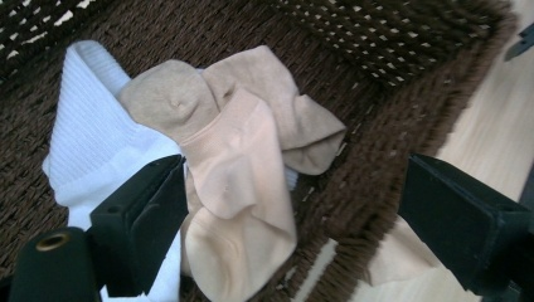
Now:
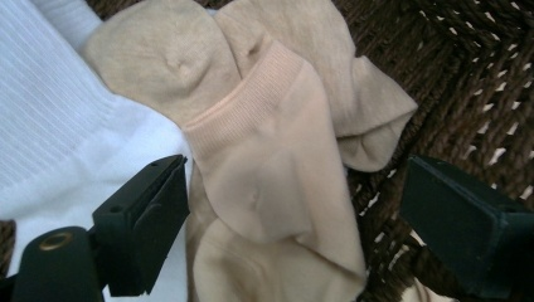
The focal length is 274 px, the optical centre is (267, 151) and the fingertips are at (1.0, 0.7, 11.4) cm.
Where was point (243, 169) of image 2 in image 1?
[219, 170]
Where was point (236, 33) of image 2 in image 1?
[216, 83]
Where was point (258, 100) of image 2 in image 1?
[229, 125]
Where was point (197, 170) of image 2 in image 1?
[189, 174]
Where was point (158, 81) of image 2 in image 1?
[164, 115]
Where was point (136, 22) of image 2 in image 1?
[152, 79]
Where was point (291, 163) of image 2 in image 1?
[249, 164]
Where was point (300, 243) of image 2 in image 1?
[254, 216]
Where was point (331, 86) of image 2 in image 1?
[279, 115]
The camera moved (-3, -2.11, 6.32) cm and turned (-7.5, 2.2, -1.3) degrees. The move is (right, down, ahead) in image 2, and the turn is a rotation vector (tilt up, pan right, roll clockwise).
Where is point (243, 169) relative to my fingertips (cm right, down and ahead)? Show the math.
Match in image 1: (219, 170)
Lens distortion: small
Without the rotation = (219, 170) rotated by (7.5, -2.2, 1.3) degrees = (208, 133)
Parallax in y = 133 - 169 = -36 px
Pixels from centre = 133 - 151 = -18 px
Depth = (focal length × move down - pixels from centre × move ahead) / parallax = (274 × (-2.11) - (-18) × 6.32) / (-36) = (-578.14 - (-113.76)) / (-36) = -464.38 / (-36) = 12.9 cm
Right of the camera = (x - centre x) × depth / focal length = (243 - 267) × 12.9 / 274 = -1.1 cm
Down from the camera = (y - centre y) × depth / focal length = (169 - 151) × 12.9 / 274 = 0.8 cm
From the fingertips = (right, down, depth) - fingertips = (-1.1, 0.8, 12.9) - (1.0, 0.7, 11.4) = (-2.1, 0.1, 1.5) cm
Between the fingers? maybe
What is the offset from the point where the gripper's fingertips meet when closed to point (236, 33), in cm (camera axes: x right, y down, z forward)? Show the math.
Match in image 1: (216, 83)
Lens distortion: small
Without the rotation = (216, 83) rotated by (7.5, -2.2, 1.3) degrees = (205, 41)
Parallax in x = 205 - 236 = -31 px
Pixels from centre = 205 - 267 = -62 px
Depth = (focal length × move right - pixels from centre × move ahead) / parallax = (274 × (-3) - (-62) × 6.32) / (-31) = (-822 - (-391.84)) / (-31) = -430.16 / (-31) = 13.9 cm
Right of the camera = (x - centre x) × depth / focal length = (236 - 267) × 13.9 / 274 = -1.6 cm
Down from the camera = (y - centre y) × depth / focal length = (33 - 151) × 13.9 / 274 = -6.0 cm
From the fingertips = (right, down, depth) - fingertips = (-1.6, -6.0, 13.9) - (1.0, 0.7, 11.4) = (-2.6, -6.7, 2.5) cm
Between the fingers? no
